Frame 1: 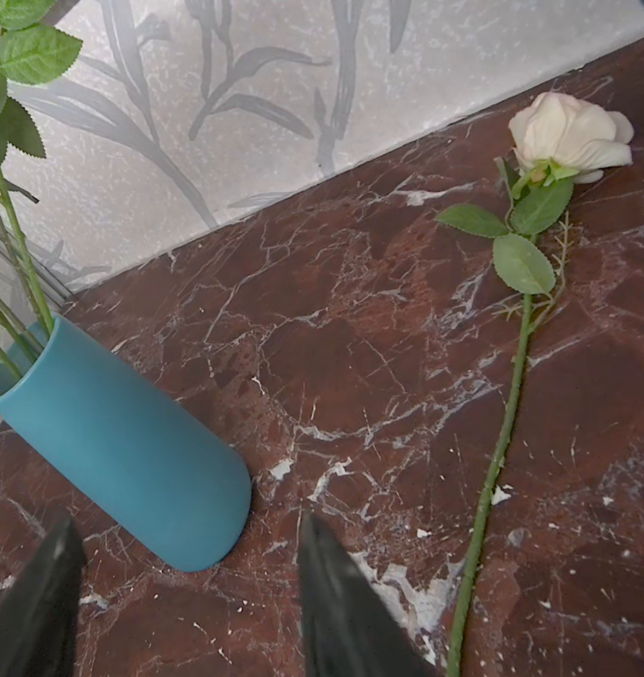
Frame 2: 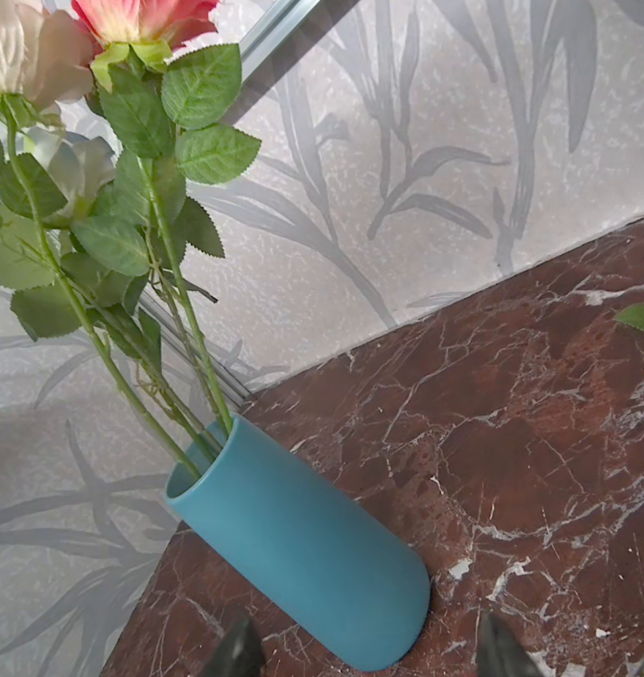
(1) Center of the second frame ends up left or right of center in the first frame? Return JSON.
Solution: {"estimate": "left"}
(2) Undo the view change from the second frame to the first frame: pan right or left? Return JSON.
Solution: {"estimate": "left"}
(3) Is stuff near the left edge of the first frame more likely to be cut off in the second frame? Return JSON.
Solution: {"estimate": "no"}
